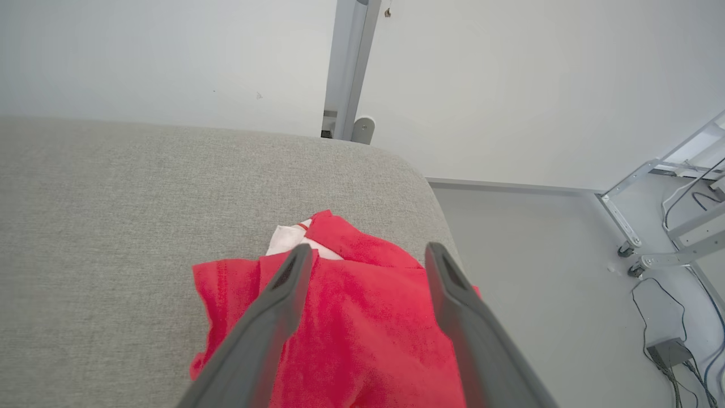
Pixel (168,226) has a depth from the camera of 0.250 m.
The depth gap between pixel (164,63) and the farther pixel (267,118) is 0.112 m.
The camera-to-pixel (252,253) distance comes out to 0.257 m.
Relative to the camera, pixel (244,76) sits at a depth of 0.436 m.
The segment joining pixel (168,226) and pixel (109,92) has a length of 0.307 m.
